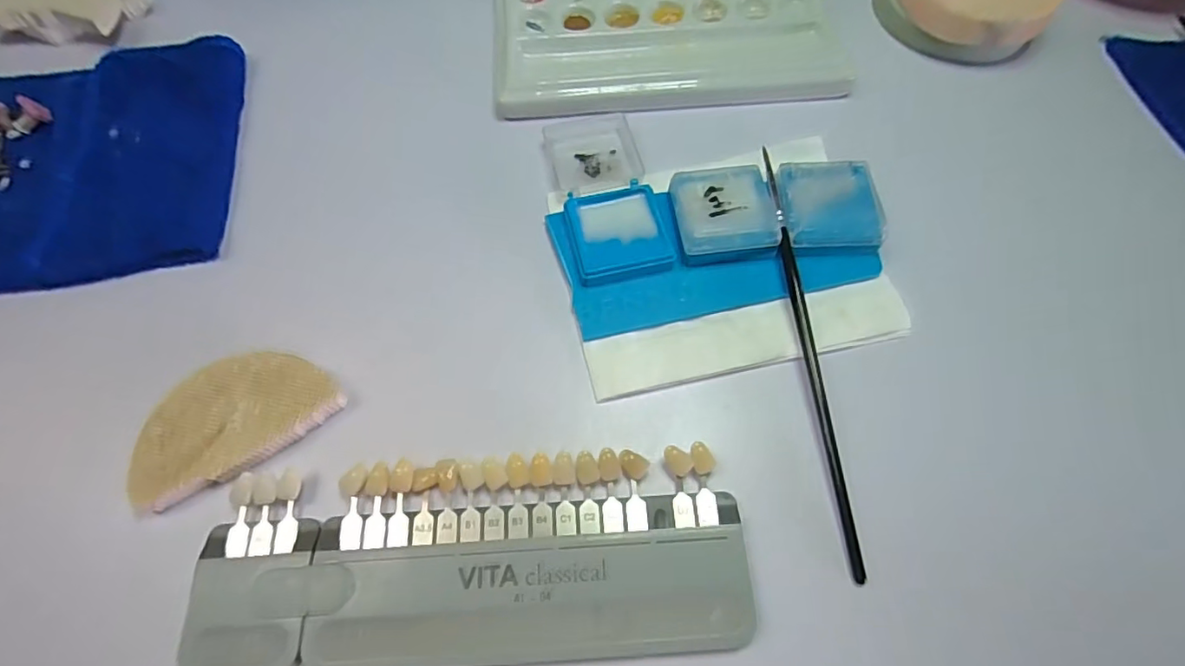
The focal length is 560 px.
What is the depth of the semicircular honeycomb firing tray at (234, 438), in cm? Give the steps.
Edge pixels: (126, 494), (333, 376)
Physical span across the view ≈ 9.1 cm
Span in pixels = √((333 - 126)² + (494 - 376)²) = 238 px
Distance from the camera = focal length · physical span / span in pixels = 560 · 9.1 / 238 = 21.4 cm
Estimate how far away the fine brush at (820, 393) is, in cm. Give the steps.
Edge pixels: (764, 148), (861, 585)
Physical span across the view ≈ 17.8 cm
Span in pixels = √((861 - 764)² + (585 - 148)²) = 448 px
Distance from the camera = focal length · physical span / span in pixels = 560 · 17.8 / 448 = 22.2 cm
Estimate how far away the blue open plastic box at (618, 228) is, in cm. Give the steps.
Edge pixels: (572, 241), (660, 223)
Physical span across the view ≈ 4.0 cm
Span in pixels = √((660 - 572)² + (241 - 223)²) = 90 px
Distance from the camera = focal length · physical span / span in pixels = 560 · 4.0 / 90 = 24.9 cm
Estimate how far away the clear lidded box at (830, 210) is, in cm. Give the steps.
Edge pixels: (779, 205), (881, 205)
Physical span across the view ≈ 4.5 cm
Span in pixels = 881 - 779 = 102 px
Distance from the camera = focal length · physical span / span in pixels = 560 · 4.5 / 102 = 24.7 cm
